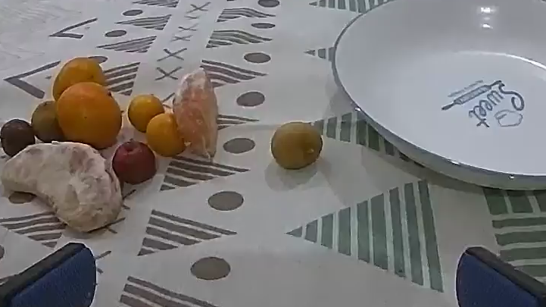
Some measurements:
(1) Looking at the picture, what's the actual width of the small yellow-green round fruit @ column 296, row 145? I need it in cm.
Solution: It's about 2.8 cm across.
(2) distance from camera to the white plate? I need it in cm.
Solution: Approximately 35.2 cm.
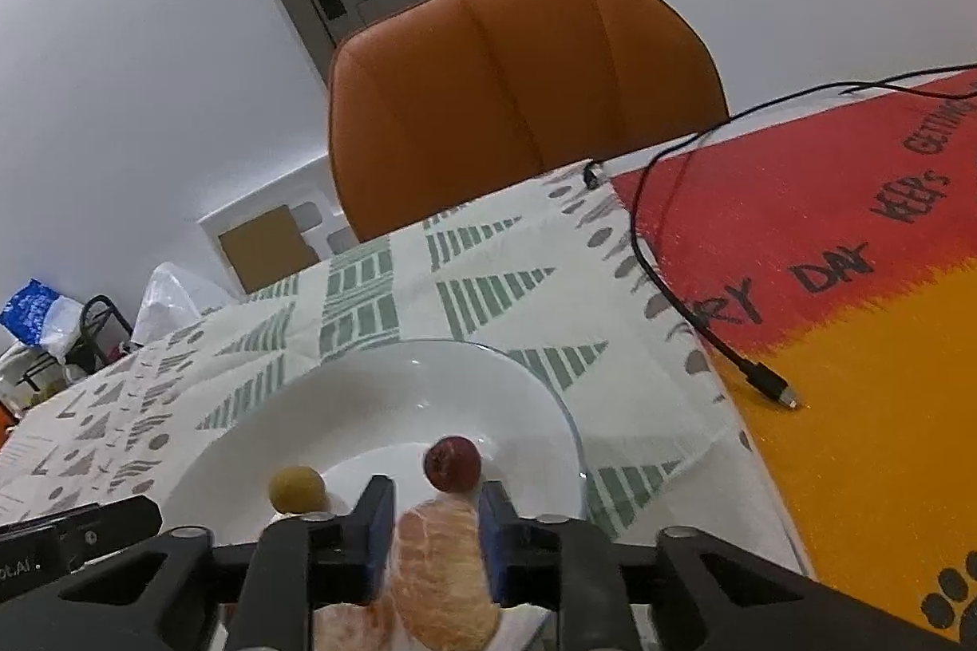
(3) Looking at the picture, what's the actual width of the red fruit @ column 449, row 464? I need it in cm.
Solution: It's about 2.3 cm across.
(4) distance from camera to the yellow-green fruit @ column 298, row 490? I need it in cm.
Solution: Approximately 26.4 cm.
